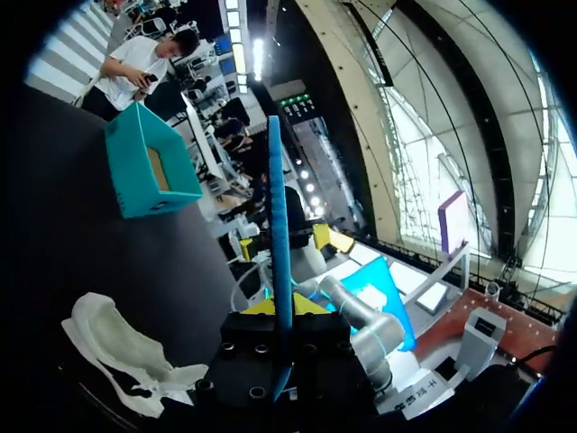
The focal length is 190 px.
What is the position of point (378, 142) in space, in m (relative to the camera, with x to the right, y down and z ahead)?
(2.852, -2.458, 5.090)

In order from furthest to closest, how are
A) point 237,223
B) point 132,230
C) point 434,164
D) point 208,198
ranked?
point 434,164 > point 208,198 > point 237,223 > point 132,230

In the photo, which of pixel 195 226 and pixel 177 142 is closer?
pixel 177 142

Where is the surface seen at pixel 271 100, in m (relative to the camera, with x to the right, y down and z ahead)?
(-0.523, -4.279, 5.803)

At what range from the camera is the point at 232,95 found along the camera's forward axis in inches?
218.31

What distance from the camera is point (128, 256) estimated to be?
1.077ft

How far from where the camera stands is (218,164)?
2.79 metres

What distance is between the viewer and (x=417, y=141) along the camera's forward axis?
394.4cm

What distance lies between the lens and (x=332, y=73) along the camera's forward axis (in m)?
4.54

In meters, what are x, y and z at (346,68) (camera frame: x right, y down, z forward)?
(1.808, -4.601, 4.157)

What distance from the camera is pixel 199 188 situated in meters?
0.70

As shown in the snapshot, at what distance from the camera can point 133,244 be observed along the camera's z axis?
36.5 centimetres

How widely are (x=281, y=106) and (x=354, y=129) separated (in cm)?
266.0

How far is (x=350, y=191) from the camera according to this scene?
6.46 m

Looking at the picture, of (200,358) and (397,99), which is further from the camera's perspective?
(397,99)

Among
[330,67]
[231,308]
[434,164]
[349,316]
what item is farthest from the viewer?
[330,67]

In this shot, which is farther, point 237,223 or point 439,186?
point 439,186

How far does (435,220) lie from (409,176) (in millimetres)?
1486

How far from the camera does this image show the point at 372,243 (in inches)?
229.73

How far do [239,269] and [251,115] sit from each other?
5.95 metres

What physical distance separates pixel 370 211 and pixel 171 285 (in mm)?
6651

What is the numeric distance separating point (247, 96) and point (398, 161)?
18.243ft

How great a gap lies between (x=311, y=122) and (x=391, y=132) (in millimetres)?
2819
